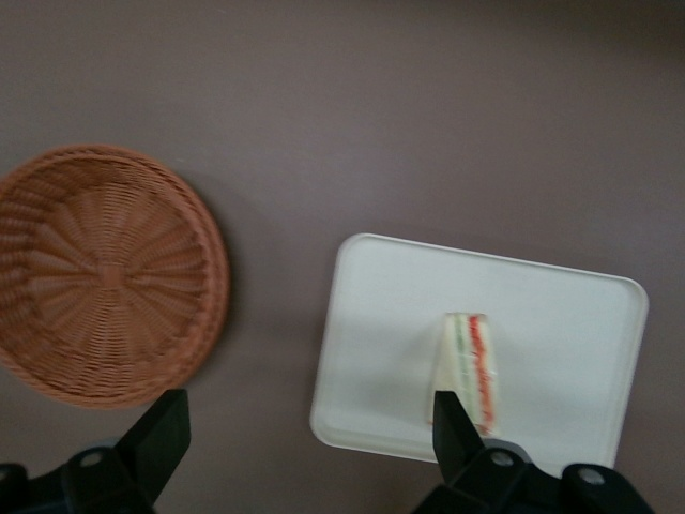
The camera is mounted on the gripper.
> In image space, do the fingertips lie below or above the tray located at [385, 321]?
In the frame, the fingertips are below the tray located at [385, 321].
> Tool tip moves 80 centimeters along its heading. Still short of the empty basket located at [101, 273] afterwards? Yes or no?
no
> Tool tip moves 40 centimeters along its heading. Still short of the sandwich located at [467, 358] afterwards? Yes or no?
no
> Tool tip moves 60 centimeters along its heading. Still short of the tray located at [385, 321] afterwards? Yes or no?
no
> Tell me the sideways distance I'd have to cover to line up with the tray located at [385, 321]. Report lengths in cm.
Estimate: 6 centimeters right.
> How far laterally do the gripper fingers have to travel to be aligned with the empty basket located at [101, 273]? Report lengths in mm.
279 millimeters left to line up with the empty basket located at [101, 273].
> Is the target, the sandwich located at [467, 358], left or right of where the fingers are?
Should be right.
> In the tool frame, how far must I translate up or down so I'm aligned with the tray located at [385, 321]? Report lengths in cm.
The TCP, moving up or down in the tool frame to center on the tray located at [385, 321], needs to go 8 centimeters down.
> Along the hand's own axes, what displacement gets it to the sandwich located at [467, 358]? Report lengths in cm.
In the end effector's own frame, reaching the sandwich located at [467, 358] takes a move of 15 centimeters right, 10 centimeters down and 29 centimeters forward.
